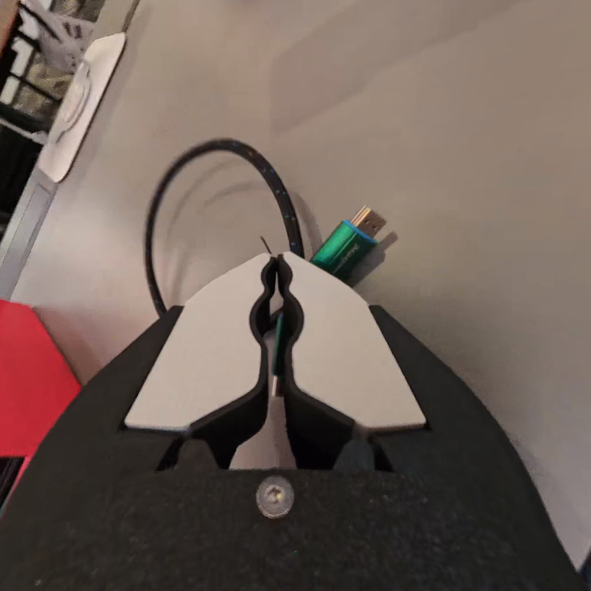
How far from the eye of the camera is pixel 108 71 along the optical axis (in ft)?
1.328

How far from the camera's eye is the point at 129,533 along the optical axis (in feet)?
0.150

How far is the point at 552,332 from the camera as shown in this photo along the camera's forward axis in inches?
4.18

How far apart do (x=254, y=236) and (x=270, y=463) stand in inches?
4.84

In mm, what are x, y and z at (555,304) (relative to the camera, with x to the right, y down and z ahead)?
(85, 3, 107)

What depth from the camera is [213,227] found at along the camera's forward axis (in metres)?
0.214

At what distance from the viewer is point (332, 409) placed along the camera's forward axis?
6.8 centimetres

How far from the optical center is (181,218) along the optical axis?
238mm

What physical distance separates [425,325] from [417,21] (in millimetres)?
156

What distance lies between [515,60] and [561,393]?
5.09 inches

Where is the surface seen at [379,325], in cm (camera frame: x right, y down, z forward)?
(2.3, 0.8, 9.0)

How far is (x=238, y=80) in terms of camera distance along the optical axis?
0.769 ft

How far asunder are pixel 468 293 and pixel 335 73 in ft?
0.492

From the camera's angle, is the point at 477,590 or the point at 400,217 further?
the point at 400,217

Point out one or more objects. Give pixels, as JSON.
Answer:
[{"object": "hdmi cable", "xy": [245, 150]}]

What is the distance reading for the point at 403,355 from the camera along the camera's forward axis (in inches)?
3.20

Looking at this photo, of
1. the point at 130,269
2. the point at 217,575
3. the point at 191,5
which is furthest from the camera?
the point at 191,5

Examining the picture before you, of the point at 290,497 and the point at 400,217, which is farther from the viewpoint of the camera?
the point at 400,217
